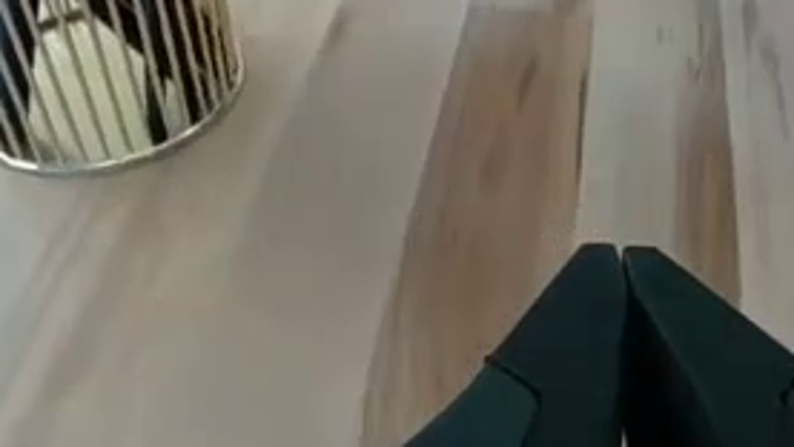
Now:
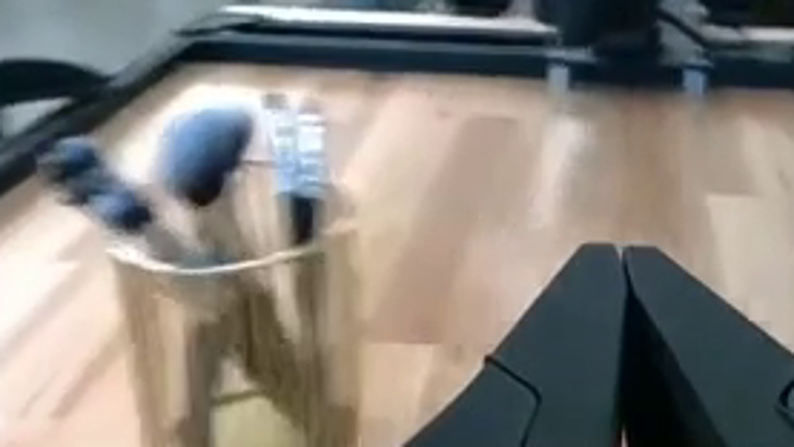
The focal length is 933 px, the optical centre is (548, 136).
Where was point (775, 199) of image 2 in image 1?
out of view
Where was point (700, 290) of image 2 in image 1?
on the gripper
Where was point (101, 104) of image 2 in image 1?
out of view
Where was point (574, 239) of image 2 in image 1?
out of view
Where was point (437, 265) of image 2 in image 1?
out of view
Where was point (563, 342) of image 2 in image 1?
on the gripper
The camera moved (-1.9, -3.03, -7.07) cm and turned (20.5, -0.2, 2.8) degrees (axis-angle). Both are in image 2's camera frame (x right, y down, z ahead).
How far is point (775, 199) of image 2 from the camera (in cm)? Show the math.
Same point in image 1: out of view, so can't triangulate
Depth ≈ 55.2 cm
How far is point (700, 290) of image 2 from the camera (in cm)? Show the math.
Same point in image 1: it moves with the camera, so can't triangulate
Depth ≈ 9.2 cm
